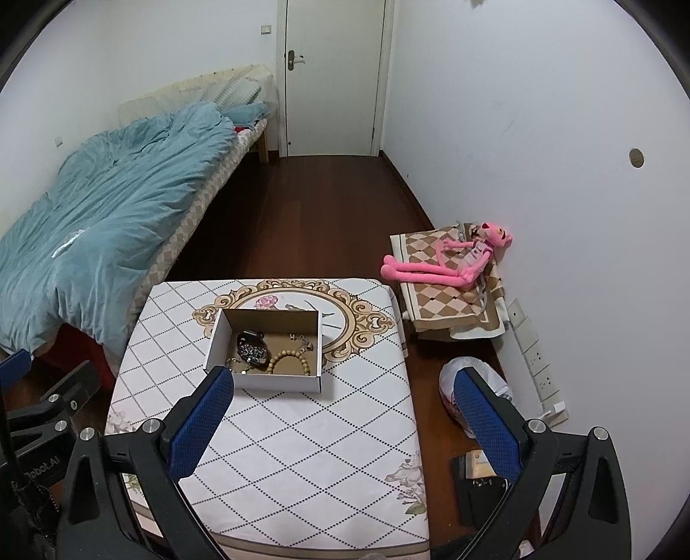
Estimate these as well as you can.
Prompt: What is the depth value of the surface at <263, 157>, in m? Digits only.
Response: 2.07

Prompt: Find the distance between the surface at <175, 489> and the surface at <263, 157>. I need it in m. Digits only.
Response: 2.47

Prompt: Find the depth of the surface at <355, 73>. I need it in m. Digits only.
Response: 1.65

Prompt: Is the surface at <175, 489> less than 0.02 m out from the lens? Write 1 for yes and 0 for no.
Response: 0

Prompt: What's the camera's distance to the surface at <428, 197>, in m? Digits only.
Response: 1.42

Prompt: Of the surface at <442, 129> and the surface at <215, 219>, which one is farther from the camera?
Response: surface at <215, 219>

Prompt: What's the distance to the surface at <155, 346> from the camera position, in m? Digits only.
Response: 0.43

